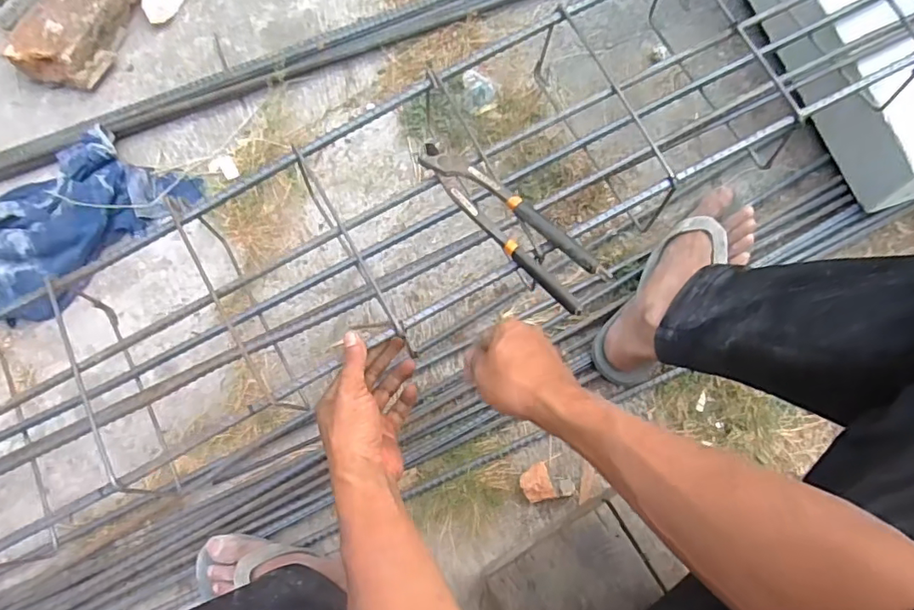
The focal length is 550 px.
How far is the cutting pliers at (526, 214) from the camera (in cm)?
51.5
